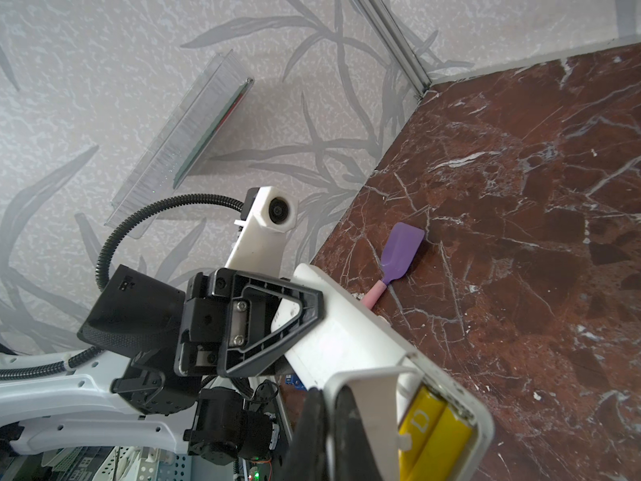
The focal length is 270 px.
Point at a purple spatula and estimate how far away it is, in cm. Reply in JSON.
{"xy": [406, 237], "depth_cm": 44.5}
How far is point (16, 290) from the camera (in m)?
0.539
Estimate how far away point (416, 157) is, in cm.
56.6
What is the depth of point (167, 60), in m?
0.517
